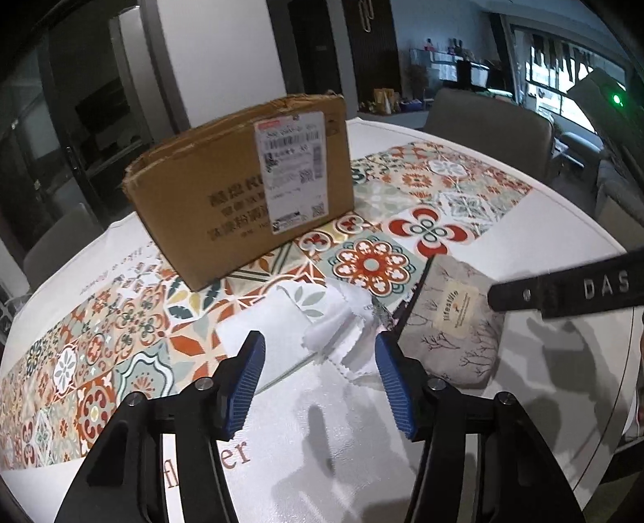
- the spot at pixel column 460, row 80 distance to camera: 247.7 cm.
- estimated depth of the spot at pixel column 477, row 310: 15.7 cm.
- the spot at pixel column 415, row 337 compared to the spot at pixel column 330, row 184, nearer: The spot at pixel column 415, row 337.
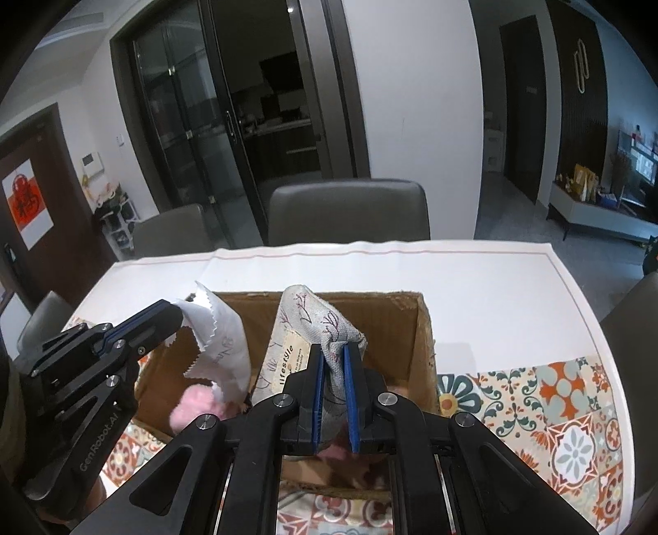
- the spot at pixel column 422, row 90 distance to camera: 84.4 cm.
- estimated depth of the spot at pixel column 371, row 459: 21.5 cm.
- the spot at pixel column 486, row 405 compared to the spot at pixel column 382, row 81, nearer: The spot at pixel column 486, row 405.
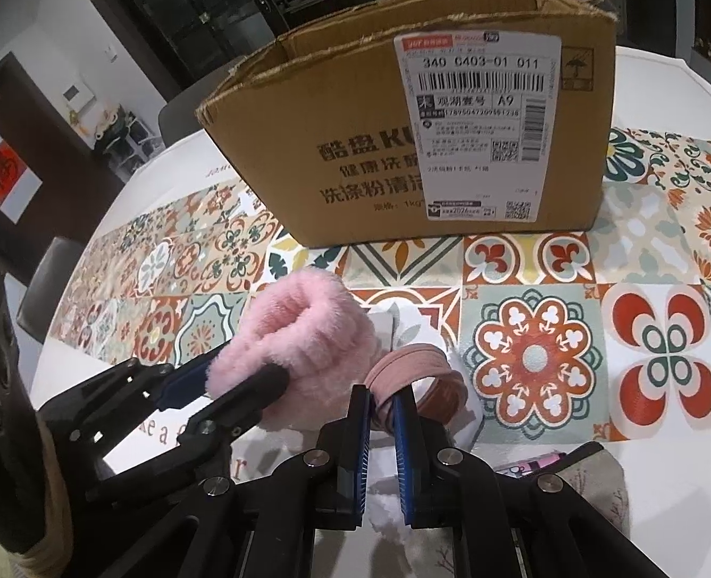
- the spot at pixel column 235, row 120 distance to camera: 16.4 cm.
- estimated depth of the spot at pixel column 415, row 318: 20.6 cm.
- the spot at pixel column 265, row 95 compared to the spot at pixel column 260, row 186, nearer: The spot at pixel column 265, row 95.
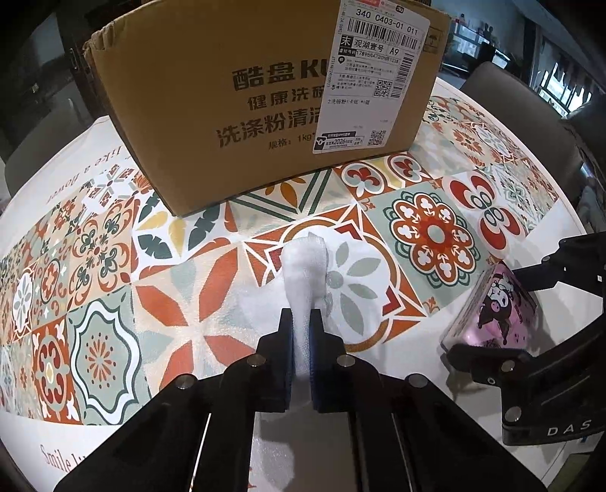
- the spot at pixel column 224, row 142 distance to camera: 12.4 cm.
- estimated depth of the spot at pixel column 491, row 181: 19.4 cm.
